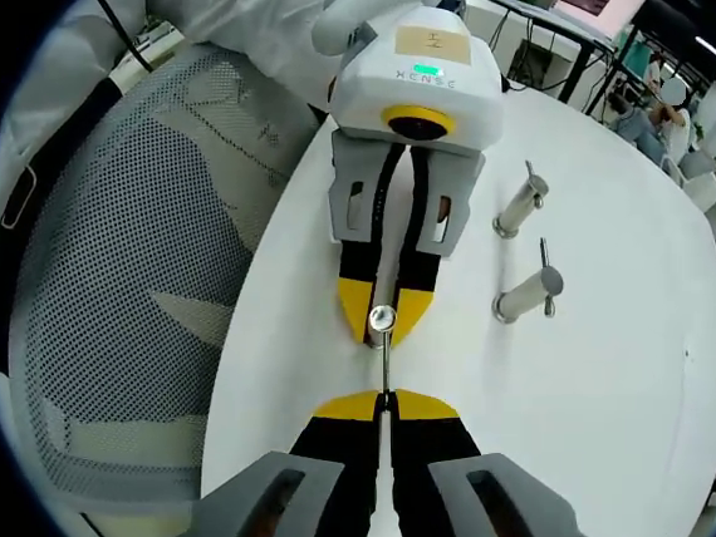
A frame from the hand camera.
Where along the depth axis is pixel [426, 405], counting from the camera?
(A) 9 centimetres (B) 30 centimetres (C) 17 centimetres
Answer: A
Which has the larger depth value, pixel [190, 176] or pixel [270, 413]?
(A) pixel [270, 413] (B) pixel [190, 176]
Answer: B
how far apart pixel [456, 195] and pixel [270, 413]
(A) 78 centimetres (B) 159 centimetres (C) 38 centimetres (D) 18 centimetres
Answer: D
